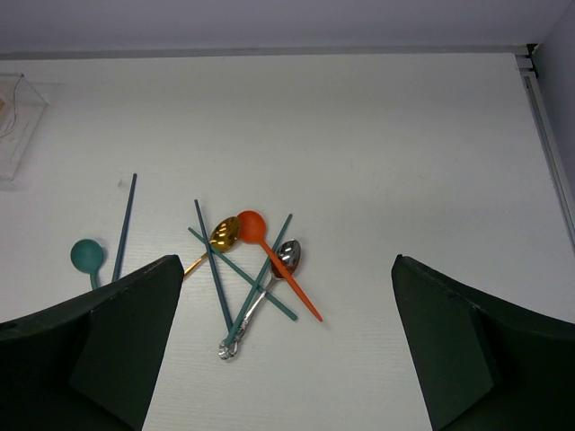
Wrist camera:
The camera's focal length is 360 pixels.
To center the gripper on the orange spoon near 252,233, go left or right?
left
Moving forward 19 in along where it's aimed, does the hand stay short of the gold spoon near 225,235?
no
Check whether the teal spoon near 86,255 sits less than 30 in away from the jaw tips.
yes
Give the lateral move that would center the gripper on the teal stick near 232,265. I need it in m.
left by 0.068 m
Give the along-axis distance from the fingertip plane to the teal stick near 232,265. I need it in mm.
167 mm
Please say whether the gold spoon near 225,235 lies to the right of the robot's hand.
no
